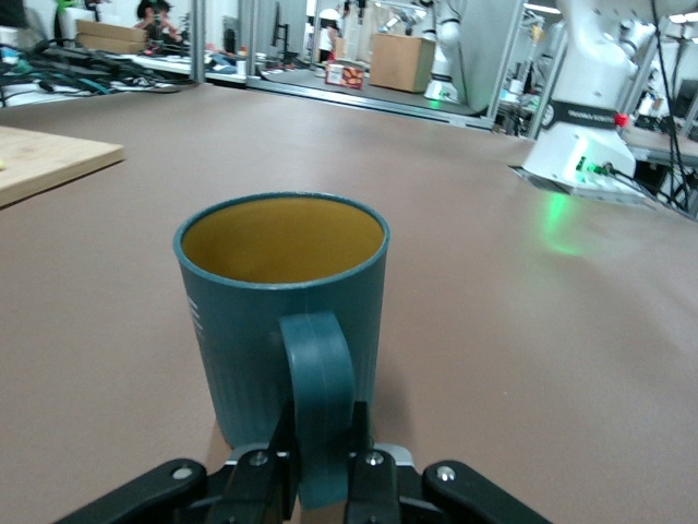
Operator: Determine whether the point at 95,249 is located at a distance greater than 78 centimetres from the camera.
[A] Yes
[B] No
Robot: B
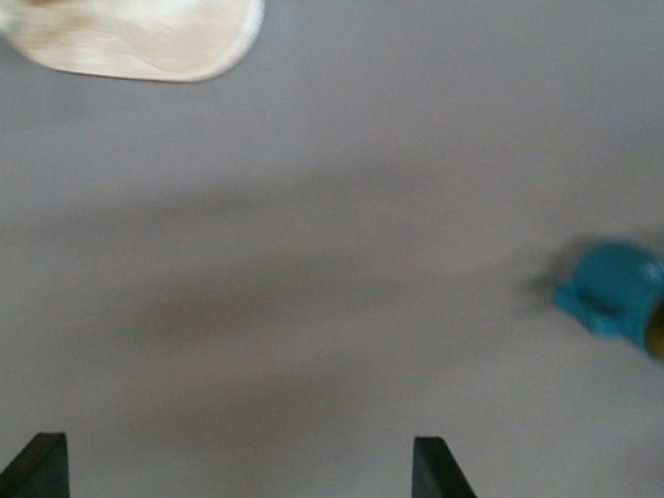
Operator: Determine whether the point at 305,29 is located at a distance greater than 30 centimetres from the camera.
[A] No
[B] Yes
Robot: B
